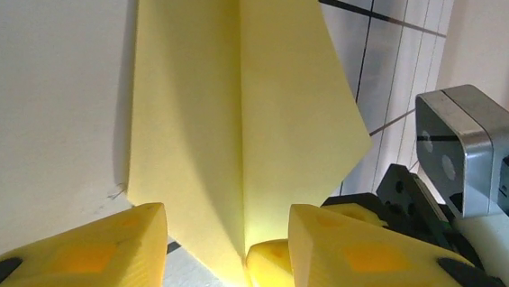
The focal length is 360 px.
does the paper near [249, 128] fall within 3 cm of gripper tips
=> no
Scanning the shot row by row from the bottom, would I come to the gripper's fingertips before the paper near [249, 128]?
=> yes
